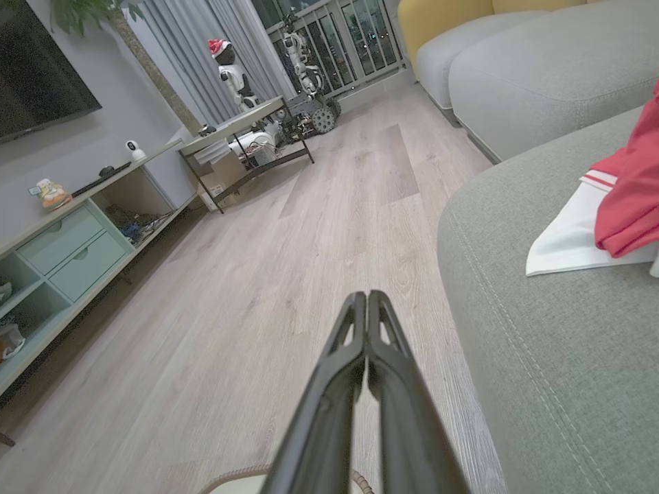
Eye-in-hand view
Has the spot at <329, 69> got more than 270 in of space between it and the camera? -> no
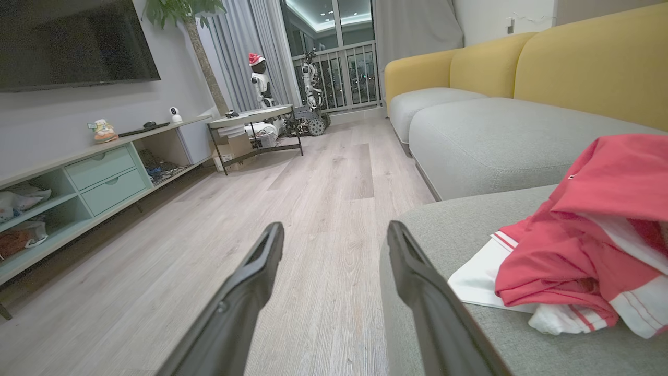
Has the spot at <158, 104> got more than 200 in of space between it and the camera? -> no
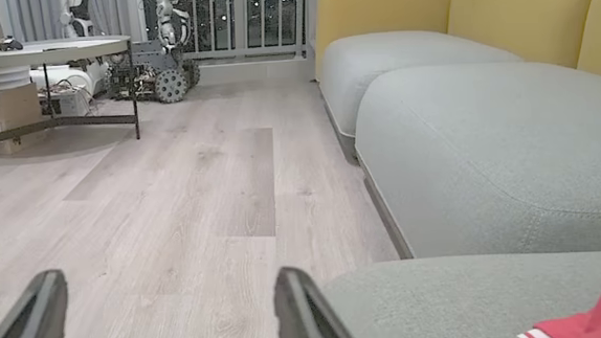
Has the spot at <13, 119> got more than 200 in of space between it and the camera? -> no
